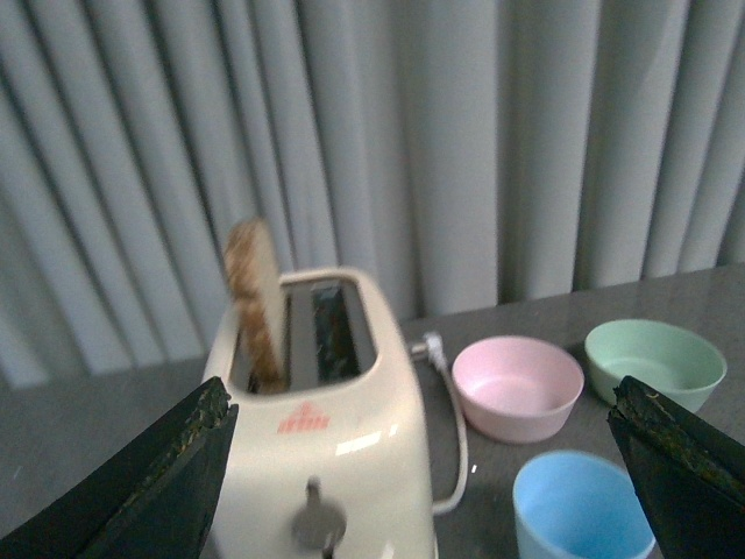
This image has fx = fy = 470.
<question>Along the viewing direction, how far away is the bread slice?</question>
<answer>26.6 centimetres.</answer>
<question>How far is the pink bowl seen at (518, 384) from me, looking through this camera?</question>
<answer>47.2 centimetres.</answer>
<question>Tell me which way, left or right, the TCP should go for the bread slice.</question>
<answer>Left.</answer>
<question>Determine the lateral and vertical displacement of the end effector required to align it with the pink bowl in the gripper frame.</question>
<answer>13.9 centimetres to the right, 25.6 centimetres down.</answer>
